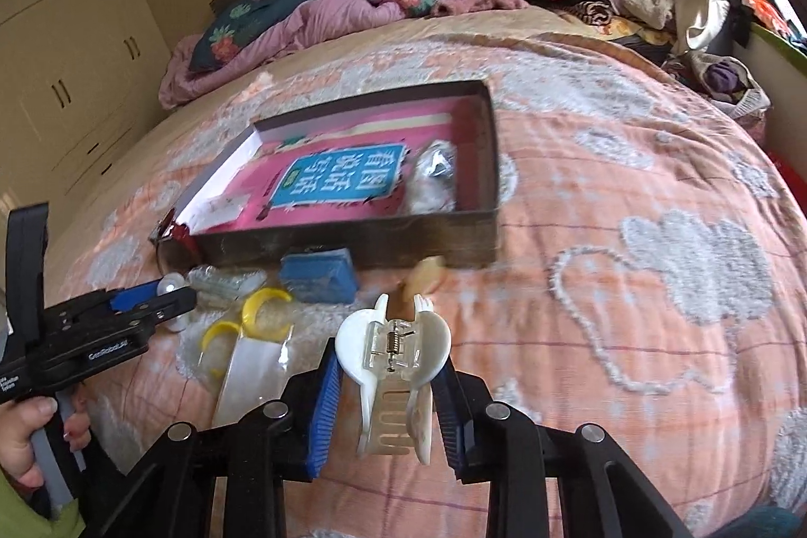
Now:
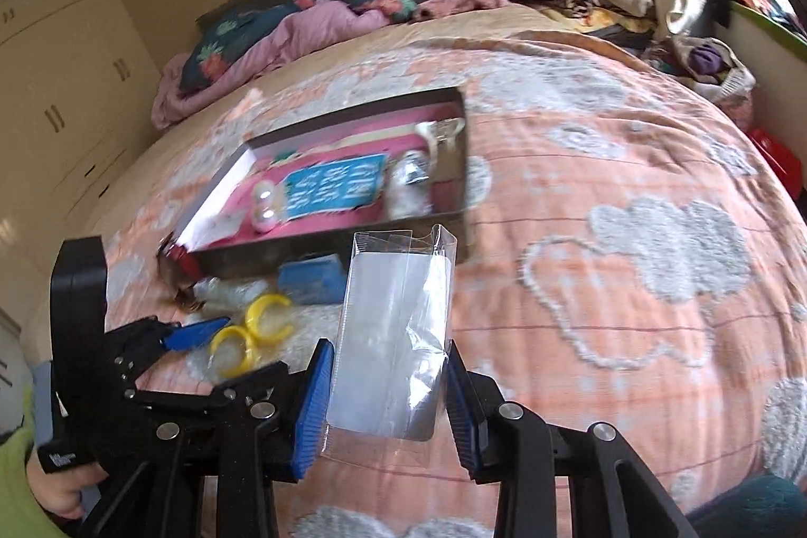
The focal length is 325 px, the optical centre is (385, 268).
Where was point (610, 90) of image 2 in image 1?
[635, 98]
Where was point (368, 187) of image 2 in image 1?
[383, 178]
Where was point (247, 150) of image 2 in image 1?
[254, 133]
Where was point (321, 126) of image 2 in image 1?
[333, 112]
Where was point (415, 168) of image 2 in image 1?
[442, 160]
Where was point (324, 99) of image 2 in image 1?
[336, 86]
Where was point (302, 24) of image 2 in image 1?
[317, 11]
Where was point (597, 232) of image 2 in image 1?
[629, 245]
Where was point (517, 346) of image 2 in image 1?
[546, 364]
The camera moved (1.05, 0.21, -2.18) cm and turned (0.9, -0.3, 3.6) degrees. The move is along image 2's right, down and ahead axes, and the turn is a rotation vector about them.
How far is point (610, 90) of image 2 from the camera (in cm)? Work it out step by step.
Same point in image 1: (635, 98)
Lens distortion: too large to triangulate
Depth by eye ≈ 29.4 cm
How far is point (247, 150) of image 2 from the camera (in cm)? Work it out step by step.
Same point in image 1: (254, 133)
Lens distortion: too large to triangulate
Depth by eye ≈ 41.2 cm
